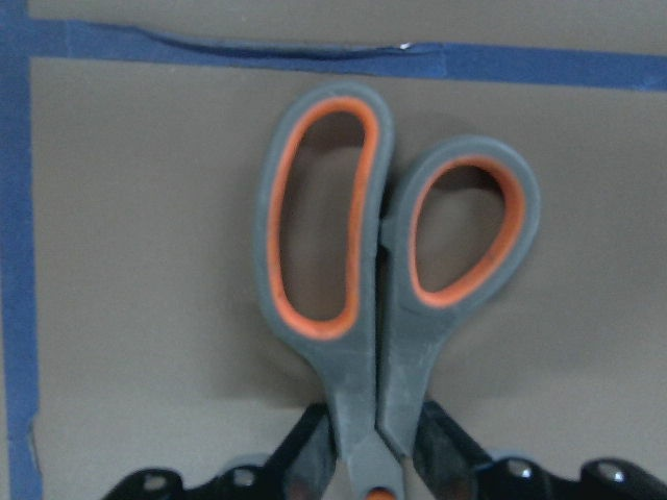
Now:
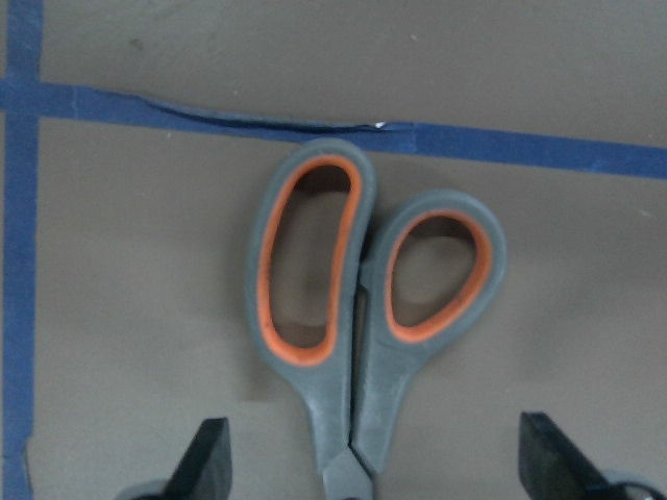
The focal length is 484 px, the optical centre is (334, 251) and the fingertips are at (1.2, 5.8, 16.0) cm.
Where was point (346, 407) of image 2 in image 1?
[372, 383]
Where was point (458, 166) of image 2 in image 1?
[491, 93]
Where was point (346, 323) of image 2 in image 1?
[368, 288]
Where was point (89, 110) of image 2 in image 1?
[83, 47]
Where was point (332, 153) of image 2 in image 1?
[345, 95]
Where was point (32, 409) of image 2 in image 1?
[38, 384]
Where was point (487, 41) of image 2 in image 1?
out of view
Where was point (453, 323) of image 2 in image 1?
[484, 283]
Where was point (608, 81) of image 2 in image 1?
out of view
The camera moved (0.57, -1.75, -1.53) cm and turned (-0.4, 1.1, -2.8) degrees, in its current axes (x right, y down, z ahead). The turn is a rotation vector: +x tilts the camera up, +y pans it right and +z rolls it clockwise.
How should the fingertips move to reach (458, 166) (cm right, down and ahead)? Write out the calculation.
Same point in image 1: (491, 93)
Lens distortion: small
With the camera's turn undone = (491, 93) rotated by (0.4, -1.1, 2.8) degrees = (489, 98)
Parallax in y = 98 − 166 = -68 px
Pixels from centre = 98 − 251 = -153 px
Depth = (focal length × move down − pixels from centre × move ahead) / parallax = (484 × (-1.75) − (-153) × (-1.53)) / (-68) = (-847 − 234.09) / (-68) = -1081.09 / (-68) = 15.9 cm
Right of the camera = (x − centre x) × depth / focal length = (458 − 334) × 15.9 / 484 = 4.1 cm
Down from the camera = (y − centre y) × depth / focal length = (166 − 251) × 15.9 / 484 = -2.8 cm
From the fingertips = (right, down, depth) − fingertips = (4.1, -2.8, 15.9) − (1.2, 5.8, 16.0) = (2.9, -8.6, -0.1) cm
Between the fingers? no
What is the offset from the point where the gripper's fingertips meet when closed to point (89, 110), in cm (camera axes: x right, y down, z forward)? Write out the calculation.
Same point in image 1: (83, 47)
Lens distortion: small
With the camera's turn undone = (83, 47) rotated by (0.4, -1.1, 2.8) degrees = (81, 29)
Parallax in y = 29 − 110 = -81 px
Pixels from centre = 29 − 251 = -222 px
Depth = (focal length × move down − pixels from centre × move ahead) / parallax = (484 × (-1.75) − (-222) × (-1.53)) / (-81) = (-847 − 339.66) / (-81) = -1186.66 / (-81) = 14.7 cm
Right of the camera = (x − centre x) × depth / focal length = (89 − 334) × 14.7 / 484 = -7.4 cm
Down from the camera = (y − centre y) × depth / focal length = (110 − 251) × 14.7 / 484 = -4.3 cm
From the fingertips = (right, down, depth) − fingertips = (-7.4, -4.3, 14.7) − (1.2, 5.8, 16.0) = (-8.6, -10.1, -1.3) cm
Between the fingers? no
